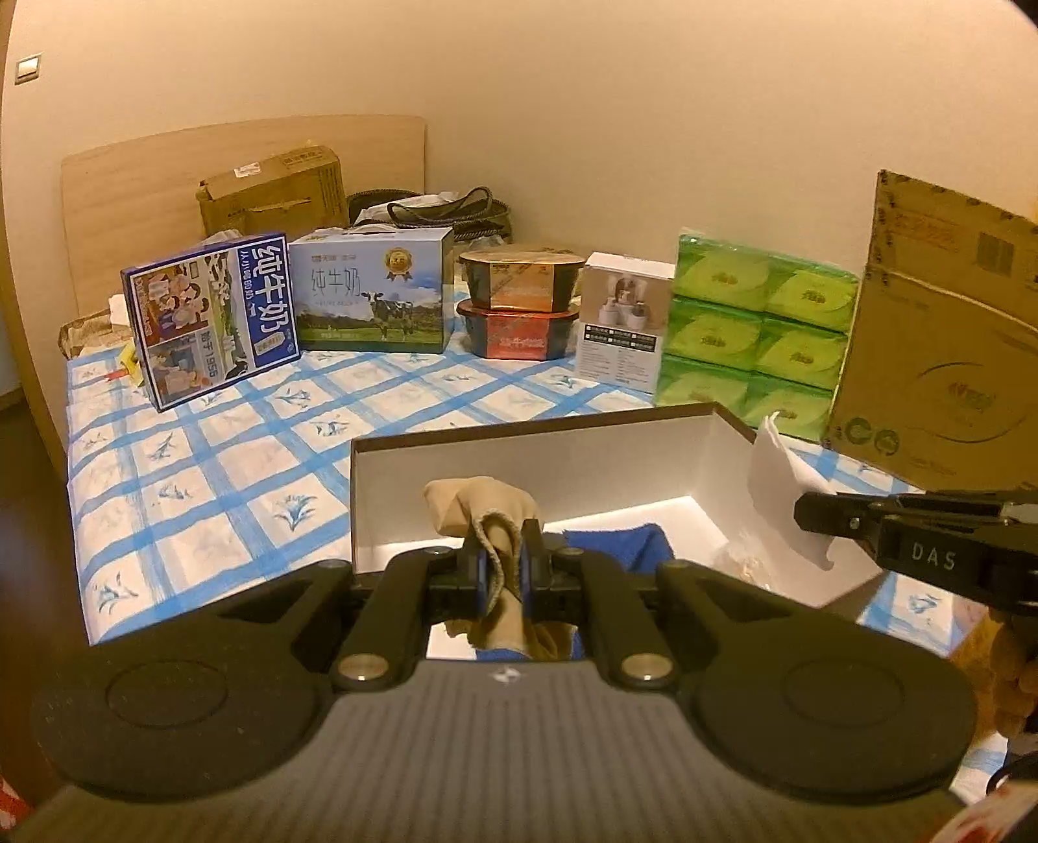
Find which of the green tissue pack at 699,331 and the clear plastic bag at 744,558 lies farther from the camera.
The green tissue pack
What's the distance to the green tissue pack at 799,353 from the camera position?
~0.571 meters
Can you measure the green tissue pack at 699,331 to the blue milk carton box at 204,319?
~0.727 meters
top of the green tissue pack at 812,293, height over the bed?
~0.237 meters
